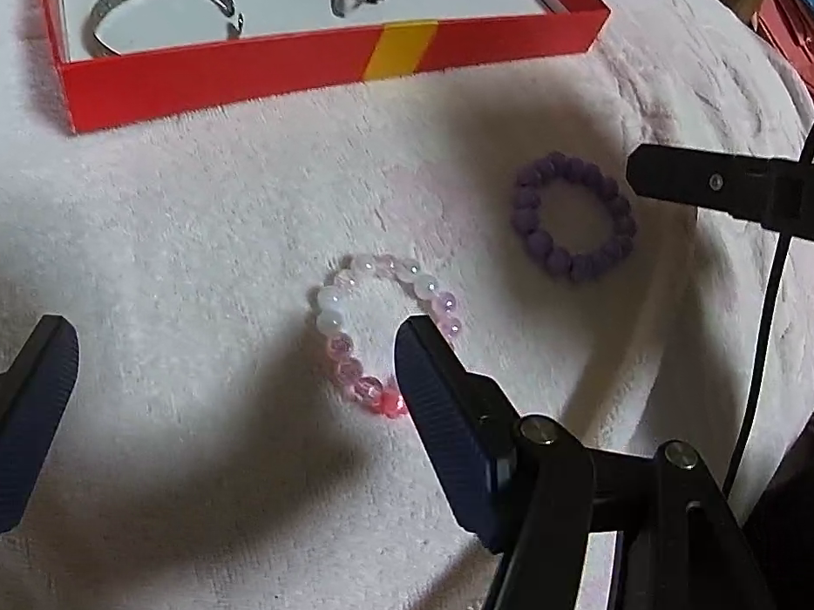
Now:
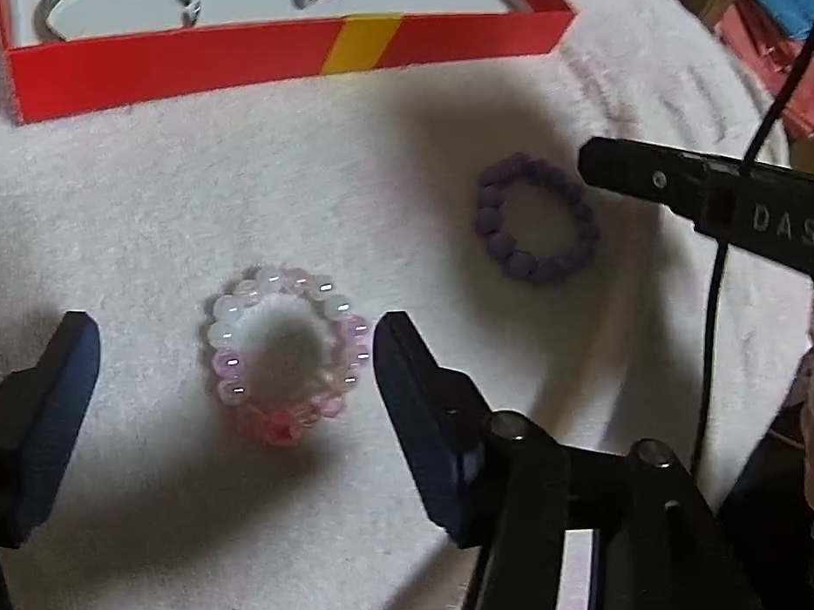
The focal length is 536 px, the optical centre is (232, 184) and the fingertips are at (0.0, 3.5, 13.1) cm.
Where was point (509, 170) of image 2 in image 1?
[545, 169]
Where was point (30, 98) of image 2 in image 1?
[82, 110]
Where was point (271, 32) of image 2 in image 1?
[312, 41]
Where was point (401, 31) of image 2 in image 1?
[438, 36]
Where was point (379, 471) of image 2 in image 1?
[418, 465]
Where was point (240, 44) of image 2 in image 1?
[283, 53]
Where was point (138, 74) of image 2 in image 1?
[185, 85]
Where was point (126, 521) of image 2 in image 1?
[175, 512]
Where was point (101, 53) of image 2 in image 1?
[149, 66]
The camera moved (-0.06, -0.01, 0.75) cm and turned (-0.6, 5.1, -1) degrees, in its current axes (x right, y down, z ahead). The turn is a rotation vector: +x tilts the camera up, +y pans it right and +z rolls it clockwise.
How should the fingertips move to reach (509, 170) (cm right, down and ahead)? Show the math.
In image 1: (545, 169)
Lens distortion: too large to triangulate
Depth ≈ 18.5 cm
Right of the camera ≈ 10.6 cm
Down from the camera ≈ -0.5 cm
Offset = (right, down, depth) - fingertips = (10.6, -0.5, 18.5) - (0.0, 3.5, 13.1) = (10.6, -4.0, 5.4) cm
Between the fingers? no
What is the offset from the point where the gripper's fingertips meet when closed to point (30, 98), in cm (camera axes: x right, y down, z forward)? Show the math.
In image 1: (82, 110)
Lens distortion: small
Corrected for the turn = (82, 110) rotated by (0.6, -5.1, 1) degrees = (30, 99)
Disparity in y = 99 - 98 = 1 px, too small to triangulate
Depth ≈ 16.2 cm
Right of the camera ≈ -6.5 cm
Down from the camera ≈ -2.8 cm
Offset = (right, down, depth) - fingertips = (-6.5, -2.8, 16.2) - (0.0, 3.5, 13.1) = (-6.5, -6.3, 3.1) cm
Between the fingers? no
